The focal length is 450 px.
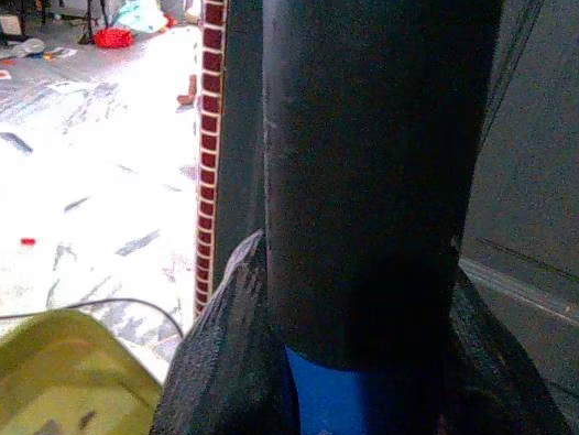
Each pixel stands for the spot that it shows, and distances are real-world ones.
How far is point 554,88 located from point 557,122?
2.4cm

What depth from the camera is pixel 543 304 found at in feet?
1.249

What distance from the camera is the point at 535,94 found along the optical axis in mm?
311

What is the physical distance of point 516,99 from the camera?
31.9cm

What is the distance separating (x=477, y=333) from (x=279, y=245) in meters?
0.032

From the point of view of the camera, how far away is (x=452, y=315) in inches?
2.73

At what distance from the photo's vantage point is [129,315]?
110.0 centimetres

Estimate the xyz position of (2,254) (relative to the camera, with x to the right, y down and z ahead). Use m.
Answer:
(-0.761, 0.100, 1.206)

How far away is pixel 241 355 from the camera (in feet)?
0.200

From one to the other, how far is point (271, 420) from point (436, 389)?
2.4 cm

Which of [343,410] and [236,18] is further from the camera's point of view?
[236,18]

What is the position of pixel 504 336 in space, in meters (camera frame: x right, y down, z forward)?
(0.032, 0.018, 0.067)

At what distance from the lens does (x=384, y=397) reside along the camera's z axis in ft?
0.202

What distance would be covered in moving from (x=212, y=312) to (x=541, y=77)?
1.049 ft

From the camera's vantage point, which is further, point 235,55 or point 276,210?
point 235,55

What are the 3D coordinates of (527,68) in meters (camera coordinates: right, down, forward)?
(0.165, -0.103, 0.306)

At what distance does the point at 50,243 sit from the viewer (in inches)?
49.86

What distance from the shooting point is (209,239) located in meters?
0.510

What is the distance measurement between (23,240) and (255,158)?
1.092 meters

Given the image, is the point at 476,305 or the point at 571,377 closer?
the point at 476,305

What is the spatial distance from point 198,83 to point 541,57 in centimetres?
26.7
